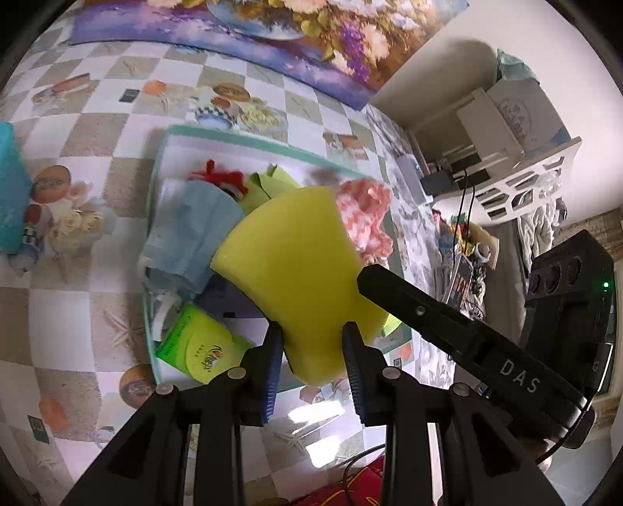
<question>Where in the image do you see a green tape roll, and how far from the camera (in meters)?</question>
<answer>I don't see any green tape roll in this image.</answer>
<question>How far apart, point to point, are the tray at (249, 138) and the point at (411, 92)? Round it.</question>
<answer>0.53 metres</answer>
